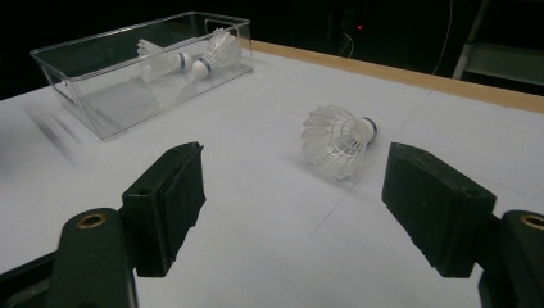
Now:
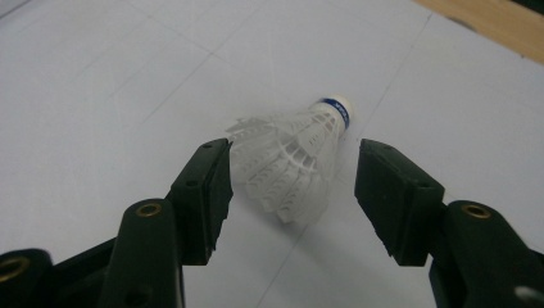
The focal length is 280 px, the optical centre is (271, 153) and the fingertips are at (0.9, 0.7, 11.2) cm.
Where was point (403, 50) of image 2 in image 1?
[413, 107]
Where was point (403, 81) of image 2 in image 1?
[415, 120]
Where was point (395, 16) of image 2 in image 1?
[406, 93]
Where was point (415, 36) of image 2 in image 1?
[421, 101]
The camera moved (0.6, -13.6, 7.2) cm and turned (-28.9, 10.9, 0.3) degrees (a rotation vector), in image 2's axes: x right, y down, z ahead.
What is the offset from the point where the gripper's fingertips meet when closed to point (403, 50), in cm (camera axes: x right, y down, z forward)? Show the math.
In image 1: (413, 107)
Lens distortion: small
With the camera's turn undone = (413, 107) rotated by (28.9, -10.9, -0.3) degrees = (375, -56)
Shift in y = -56 − 50 = -106 px
Pixels from centre = -56 − 153 = -209 px
Depth = (focal length × move down − pixels from centre × move ahead) / shift = (280 × (-13.6) − (-209) × 7.2) / (-106) = (-3808 − (-1504.8)) / (-106) = -2303.2 / (-106) = 21.7 cm
Right of the camera = (x − centre x) × depth / focal length = (403 − 271) × 21.7 / 280 = 10.2 cm
Down from the camera = (y − centre y) × depth / focal length = (50 − 153) × 21.7 / 280 = -8.0 cm
Offset = (right, down, depth) − fingertips = (10.2, -8.0, 21.7) − (0.9, 0.7, 11.2) = (9.3, -8.7, 10.5) cm
If I closed now, would that point be between the fingertips? no
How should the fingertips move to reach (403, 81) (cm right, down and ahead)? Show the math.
In image 1: (415, 120)
Lens distortion: small
With the camera's turn undone = (415, 120) rotated by (28.9, -10.9, -0.3) degrees = (374, -38)
Shift in y = -38 − 81 = -119 px
Pixels from centre = -38 − 153 = -191 px
Depth = (focal length × move down − pixels from centre × move ahead) / shift = (280 × (-13.6) − (-191) × 7.2) / (-119) = (-3808 − (-1375.2)) / (-119) = -2432.8 / (-119) = 20.4 cm
Right of the camera = (x − centre x) × depth / focal length = (403 − 271) × 20.4 / 280 = 9.6 cm
Down from the camera = (y − centre y) × depth / focal length = (81 − 153) × 20.4 / 280 = -5.2 cm
Offset = (right, down, depth) − fingertips = (9.6, -5.2, 20.4) − (0.9, 0.7, 11.2) = (8.7, -5.9, 9.2) cm
If I closed now, would that point be between the fingertips? no
